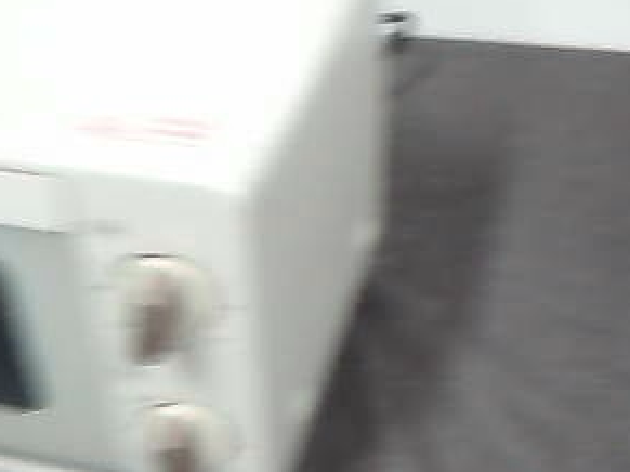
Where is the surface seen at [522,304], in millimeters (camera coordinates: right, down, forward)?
(117, 39, 555)

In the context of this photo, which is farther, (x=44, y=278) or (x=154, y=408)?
(x=154, y=408)

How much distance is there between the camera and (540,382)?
0.51 meters

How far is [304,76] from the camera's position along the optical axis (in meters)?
0.36

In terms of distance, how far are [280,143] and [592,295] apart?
0.953 feet

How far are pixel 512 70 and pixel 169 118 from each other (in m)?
0.47

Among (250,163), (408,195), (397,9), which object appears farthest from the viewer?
(397,9)

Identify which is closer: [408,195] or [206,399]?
[206,399]

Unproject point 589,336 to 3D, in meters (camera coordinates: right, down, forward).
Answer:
(0.149, 0.055, 0.533)

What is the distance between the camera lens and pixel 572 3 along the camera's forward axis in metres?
0.76

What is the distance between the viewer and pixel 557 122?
69.8cm

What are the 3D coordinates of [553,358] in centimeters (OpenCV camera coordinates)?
(12.6, 6.5, 52.1)

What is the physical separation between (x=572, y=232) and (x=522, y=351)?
10.9cm

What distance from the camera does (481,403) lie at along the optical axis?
0.50 meters

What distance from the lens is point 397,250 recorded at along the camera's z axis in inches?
23.41

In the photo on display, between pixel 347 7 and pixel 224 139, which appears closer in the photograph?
pixel 224 139

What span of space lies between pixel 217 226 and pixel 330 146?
0.10 meters

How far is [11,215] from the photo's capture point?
1.094 ft

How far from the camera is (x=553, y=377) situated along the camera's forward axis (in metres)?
0.51

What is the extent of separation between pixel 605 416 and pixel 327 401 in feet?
0.46

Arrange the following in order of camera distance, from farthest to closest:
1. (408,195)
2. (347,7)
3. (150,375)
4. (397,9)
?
(397,9), (408,195), (347,7), (150,375)

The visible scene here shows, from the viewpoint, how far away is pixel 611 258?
0.58m

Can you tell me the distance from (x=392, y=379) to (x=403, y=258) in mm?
99
